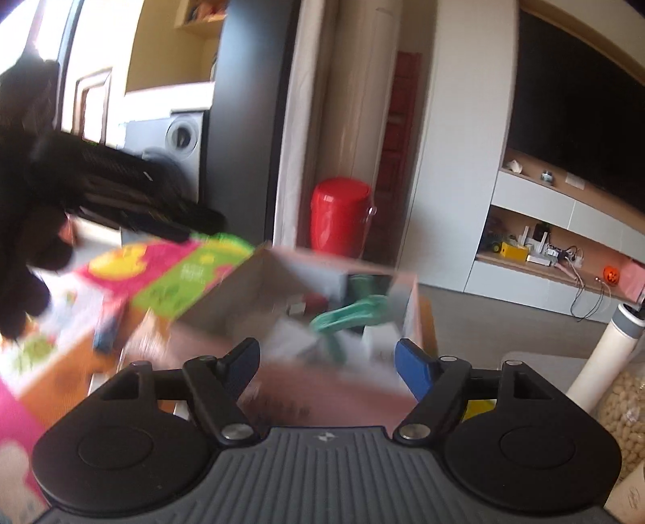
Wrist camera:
[request] Give the depth of the red bin at column 341, row 217 relative to the camera.
[reply] About 45.5 inches
[request] Give the depth of the pink cardboard box at column 323, row 387 relative to the camera.
[reply] About 7.6 inches
[request] Give the depth of the white adapter at column 379, row 339 relative to the camera.
[reply] About 12.2 inches
[request] Give the depth of the spot at column 418, row 375 relative to the camera.
[reply] About 4.1 inches
[request] Give the depth of the spot at column 134, row 225 relative to the camera.
[reply] About 5.9 inches
[request] Give the depth of the spot at column 74, row 356 relative to the camera.
[reply] About 8.8 inches
[request] Estimate the camera's range to the spot at column 269, row 119.
[reply] About 42.6 inches
[request] What's the distance between the white adapter at column 379, row 339 and the pink cardboard box at column 323, row 387?
[reply] About 5.2 inches
